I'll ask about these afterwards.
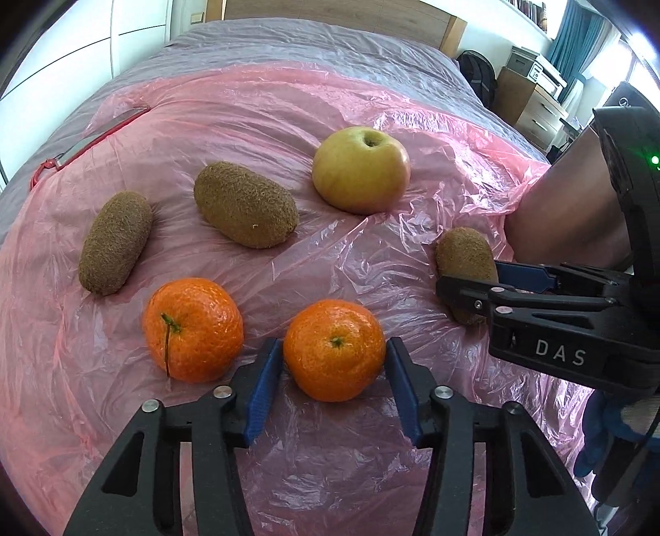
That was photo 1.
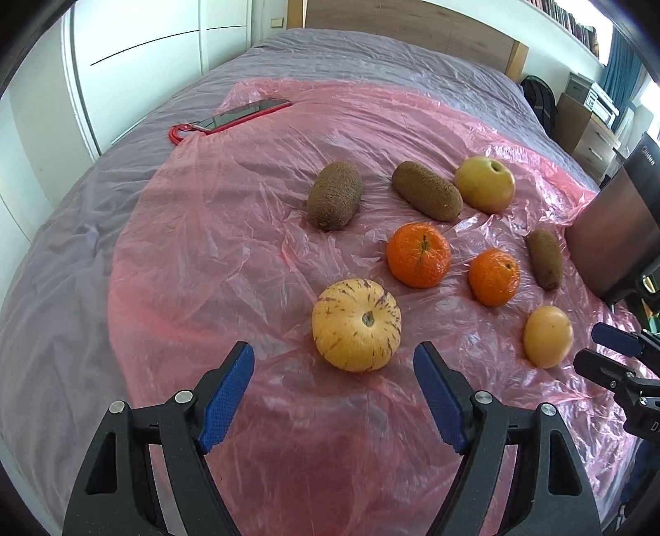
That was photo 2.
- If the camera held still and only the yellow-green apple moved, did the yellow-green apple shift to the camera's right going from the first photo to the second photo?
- yes
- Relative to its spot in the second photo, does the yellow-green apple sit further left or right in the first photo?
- left
